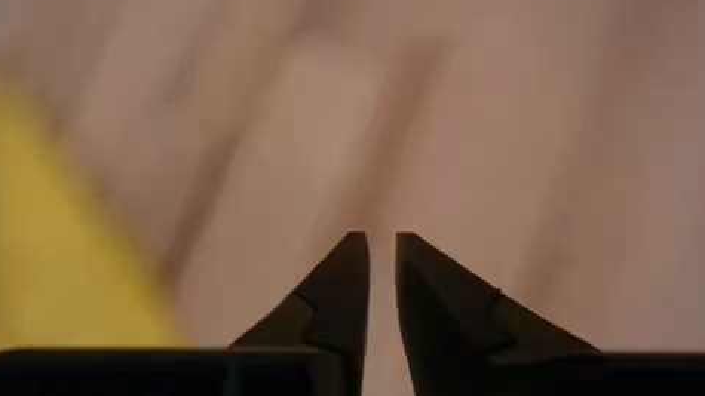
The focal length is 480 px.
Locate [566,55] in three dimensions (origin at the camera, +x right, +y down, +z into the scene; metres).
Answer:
(0.101, -0.067, 0.225)

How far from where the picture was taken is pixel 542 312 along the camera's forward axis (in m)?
0.223

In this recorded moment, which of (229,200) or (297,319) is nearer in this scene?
(297,319)

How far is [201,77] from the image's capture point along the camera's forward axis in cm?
20.1

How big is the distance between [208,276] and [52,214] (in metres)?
0.064

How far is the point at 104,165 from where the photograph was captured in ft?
0.642

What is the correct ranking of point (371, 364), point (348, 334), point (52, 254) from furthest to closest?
point (371, 364) → point (52, 254) → point (348, 334)

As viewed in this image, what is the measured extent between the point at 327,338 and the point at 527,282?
0.183 metres

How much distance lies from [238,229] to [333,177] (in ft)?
0.151

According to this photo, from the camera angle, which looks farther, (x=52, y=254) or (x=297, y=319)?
(x=52, y=254)

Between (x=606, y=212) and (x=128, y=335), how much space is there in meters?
0.215

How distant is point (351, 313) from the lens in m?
0.068

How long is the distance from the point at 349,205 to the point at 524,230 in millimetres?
82

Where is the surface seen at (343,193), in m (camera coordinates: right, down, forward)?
(-0.004, -0.002, 0.210)

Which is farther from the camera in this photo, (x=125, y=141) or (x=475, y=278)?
(x=125, y=141)

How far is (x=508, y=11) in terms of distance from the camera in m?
0.221

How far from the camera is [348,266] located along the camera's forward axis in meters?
0.085

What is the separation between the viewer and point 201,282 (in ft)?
0.662

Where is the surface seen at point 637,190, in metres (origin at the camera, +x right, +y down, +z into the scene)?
(0.136, -0.004, 0.230)

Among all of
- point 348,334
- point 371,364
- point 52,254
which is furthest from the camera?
point 371,364

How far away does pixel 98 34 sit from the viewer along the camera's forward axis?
196mm

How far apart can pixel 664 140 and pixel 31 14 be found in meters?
0.291

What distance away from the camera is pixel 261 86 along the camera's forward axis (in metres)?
0.205
